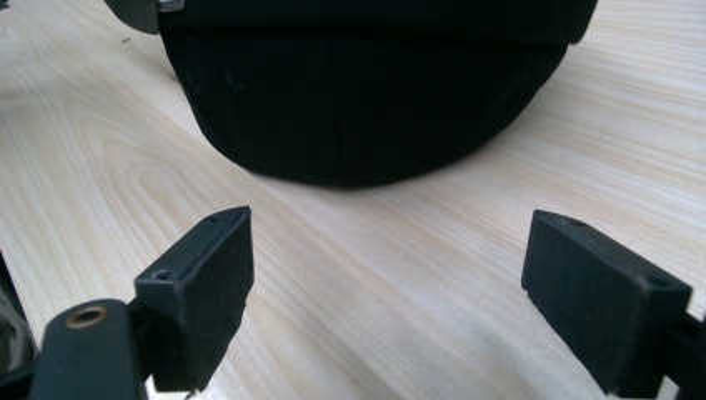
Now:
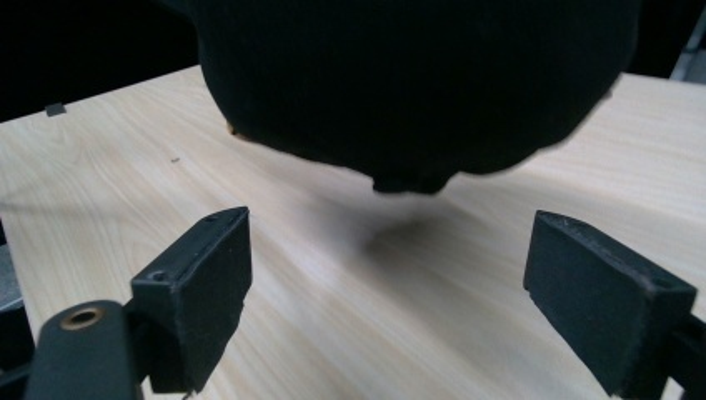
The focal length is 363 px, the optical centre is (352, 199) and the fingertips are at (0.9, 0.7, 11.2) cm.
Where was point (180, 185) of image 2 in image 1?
[133, 61]
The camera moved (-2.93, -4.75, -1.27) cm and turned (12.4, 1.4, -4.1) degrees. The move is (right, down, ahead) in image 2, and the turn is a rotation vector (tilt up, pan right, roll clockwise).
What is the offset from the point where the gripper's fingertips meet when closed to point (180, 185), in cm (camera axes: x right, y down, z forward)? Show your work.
In image 1: (133, 61)
Lens distortion: small
Corrected for the turn = (133, 61) rotated by (-12.4, -1.4, 4.1) degrees = (142, 129)
Shift in y = 129 - 185 = -56 px
Pixels from centre = 129 - 199 = -70 px
Depth = (focal length × move down - pixels from centre × move ahead) / shift = (363 × (-4.75) - (-70) × (-1.27)) / (-56) = (-1724.25 - 88.9) / (-56) = -1813.15 / (-56) = 32.4 cm
Right of the camera = (x - centre x) × depth / focal length = (180 - 352) × 32.4 / 363 = -15.4 cm
Down from the camera = (y - centre y) × depth / focal length = (185 - 199) × 32.4 / 363 = -1.2 cm
From the fingertips = (right, down, depth) - fingertips = (-15.4, -1.2, 32.4) - (0.9, 0.7, 11.2) = (-16.3, -1.9, 21.2) cm
If I closed now, would that point be between the fingertips? no
